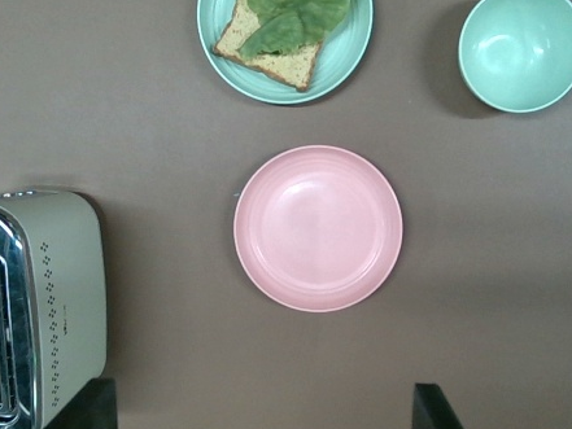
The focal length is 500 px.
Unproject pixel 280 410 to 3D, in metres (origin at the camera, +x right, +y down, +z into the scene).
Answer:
(-0.006, 0.252, 0.643)

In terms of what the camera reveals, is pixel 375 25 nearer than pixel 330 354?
Yes

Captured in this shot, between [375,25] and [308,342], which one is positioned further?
[308,342]

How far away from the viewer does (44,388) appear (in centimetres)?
48.5

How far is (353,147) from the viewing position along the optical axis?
0.604 meters

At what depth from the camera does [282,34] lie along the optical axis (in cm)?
55.9

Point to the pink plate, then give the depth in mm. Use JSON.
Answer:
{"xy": [319, 228], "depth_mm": 614}

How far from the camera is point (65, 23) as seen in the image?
0.607 m

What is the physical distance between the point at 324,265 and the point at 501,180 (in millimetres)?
235

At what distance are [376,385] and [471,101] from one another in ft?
1.209

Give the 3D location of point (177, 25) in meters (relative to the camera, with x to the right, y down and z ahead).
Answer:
(-0.129, -0.225, 0.600)

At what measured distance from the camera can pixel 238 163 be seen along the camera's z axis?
614 millimetres

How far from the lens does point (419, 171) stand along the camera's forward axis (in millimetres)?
602

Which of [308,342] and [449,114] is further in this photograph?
[308,342]

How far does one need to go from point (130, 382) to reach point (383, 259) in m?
0.362

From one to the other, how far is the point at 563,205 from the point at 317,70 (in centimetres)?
33.7

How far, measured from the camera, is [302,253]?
617 mm

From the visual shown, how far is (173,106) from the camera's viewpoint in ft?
2.004
